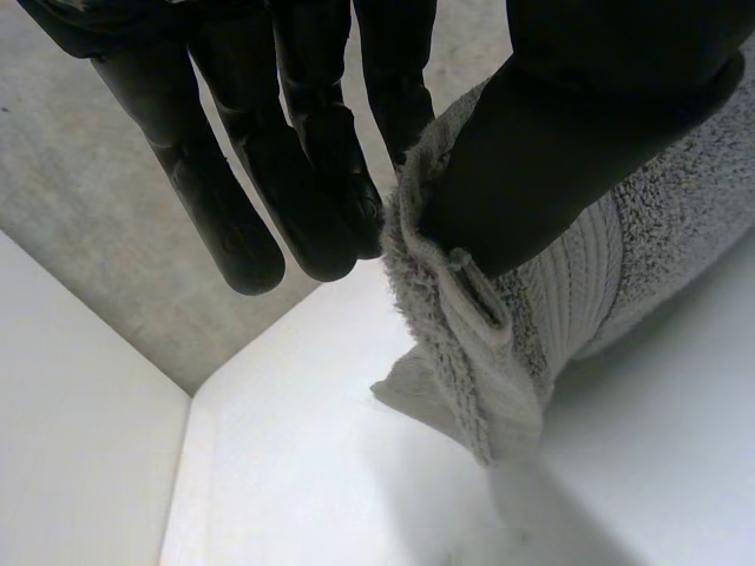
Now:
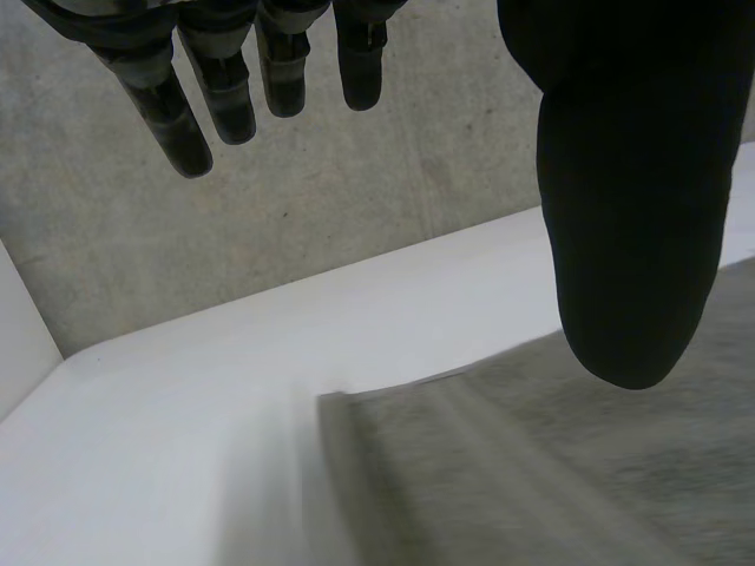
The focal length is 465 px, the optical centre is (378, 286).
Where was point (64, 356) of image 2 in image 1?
[191, 395]
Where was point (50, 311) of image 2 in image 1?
[165, 365]
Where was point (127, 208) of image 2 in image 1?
[189, 261]
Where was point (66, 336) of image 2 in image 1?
[185, 379]
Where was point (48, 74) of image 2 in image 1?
[86, 180]
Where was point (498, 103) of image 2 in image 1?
[458, 38]
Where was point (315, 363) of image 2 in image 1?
[397, 331]
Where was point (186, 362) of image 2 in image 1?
[294, 365]
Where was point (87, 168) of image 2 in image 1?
[145, 242]
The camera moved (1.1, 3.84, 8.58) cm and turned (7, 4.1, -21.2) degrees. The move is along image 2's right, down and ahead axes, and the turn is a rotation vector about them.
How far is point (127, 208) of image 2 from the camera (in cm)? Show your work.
Same point in image 1: (189, 261)
Lens distortion: small
Corrected for the turn = (189, 261) rotated by (-7, -4.1, 21.2) degrees = (164, 242)
Shift in x = 164 - 127 = 37 px
Pixels from centre = 164 - 378 = -214 px
Depth = (focal length × move right - pixels from centre × move ahead) / shift = (465 × 1.1 - (-214) × 8.58) / 37 = (511.5 - (-1836.12)) / 37 = 2347.62 / 37 = 63.4 cm
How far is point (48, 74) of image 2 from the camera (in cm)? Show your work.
Same point in image 1: (86, 180)
Lens distortion: small
Corrected for the turn = (86, 180) rotated by (-7, -4.1, 21.2) degrees = (99, 129)
Shift in y = 129 - 74 = 55 px
Pixels from centre = 129 - 286 = -157 px
Depth = (focal length × move down - pixels from centre × move ahead) / shift = (465 × 3.84 - (-157) × 8.58) / 55 = (1785.6 - (-1347.06)) / 55 = 3132.66 / 55 = 57.0 cm
